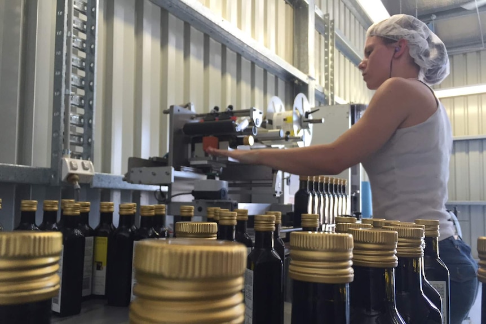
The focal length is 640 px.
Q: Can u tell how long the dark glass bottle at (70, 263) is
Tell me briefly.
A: My estimate is 0.9ft.
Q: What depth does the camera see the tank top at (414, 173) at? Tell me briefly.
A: 5.8ft, roughly.
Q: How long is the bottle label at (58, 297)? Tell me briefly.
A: That's around 0.5ft.
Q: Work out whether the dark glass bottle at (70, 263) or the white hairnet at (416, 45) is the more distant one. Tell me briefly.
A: The farther one is the white hairnet.
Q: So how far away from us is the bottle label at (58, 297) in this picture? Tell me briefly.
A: About 4.7ft from the camera.
